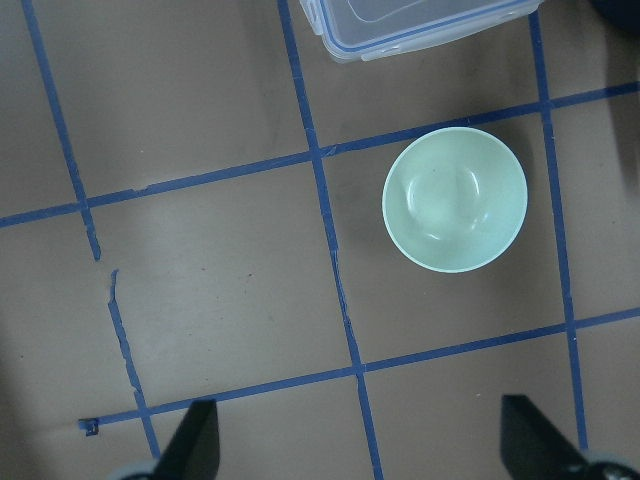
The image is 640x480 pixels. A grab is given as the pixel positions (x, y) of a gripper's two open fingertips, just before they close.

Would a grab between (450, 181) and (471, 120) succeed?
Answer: Yes

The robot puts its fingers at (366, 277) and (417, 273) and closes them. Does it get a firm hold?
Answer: No

